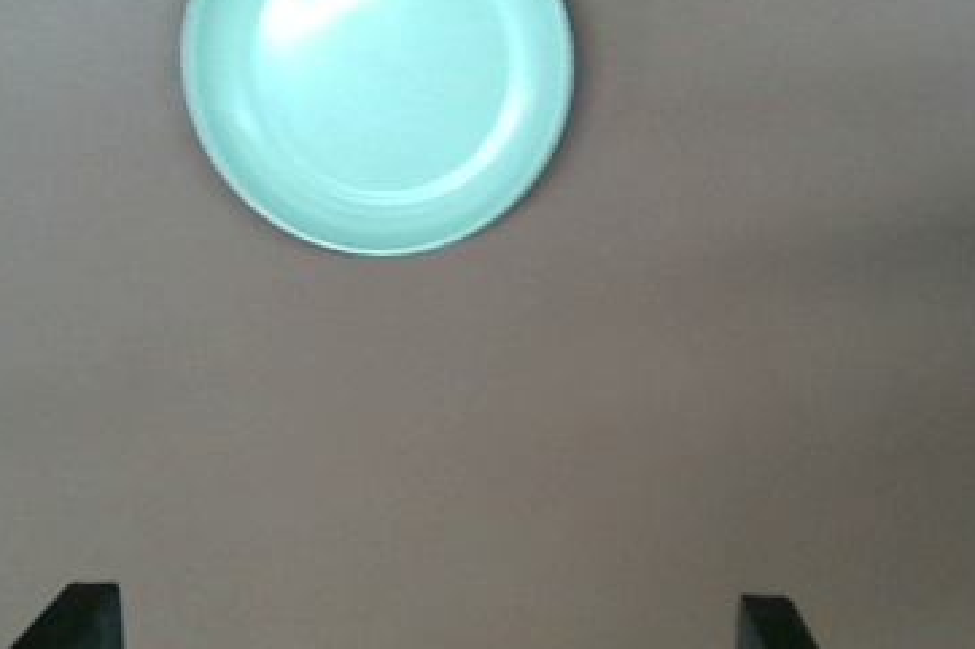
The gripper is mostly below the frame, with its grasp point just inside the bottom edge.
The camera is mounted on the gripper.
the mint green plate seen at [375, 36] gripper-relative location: Left 2.1 in; up 5.6 in; forward 15.9 in
